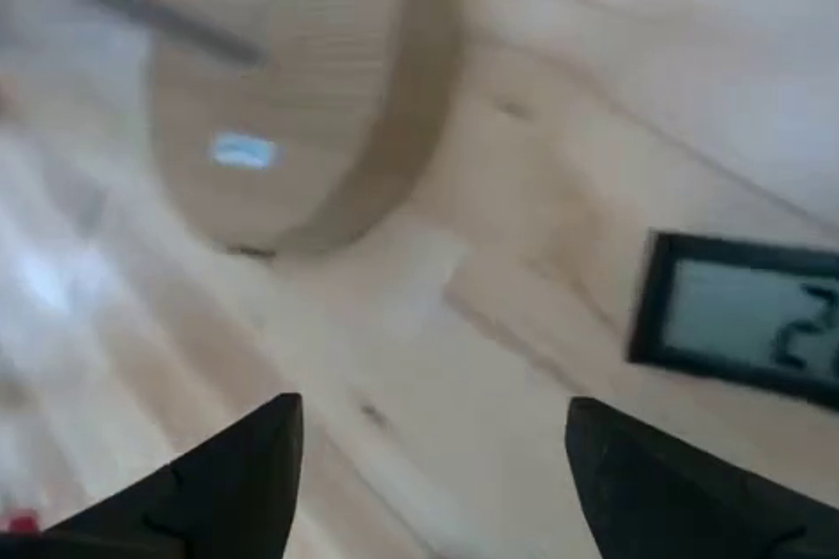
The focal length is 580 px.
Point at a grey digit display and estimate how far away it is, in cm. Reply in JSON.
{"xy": [820, 329], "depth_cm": 12.8}
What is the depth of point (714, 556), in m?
0.066
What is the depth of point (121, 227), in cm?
33.7
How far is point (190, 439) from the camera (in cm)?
29.6
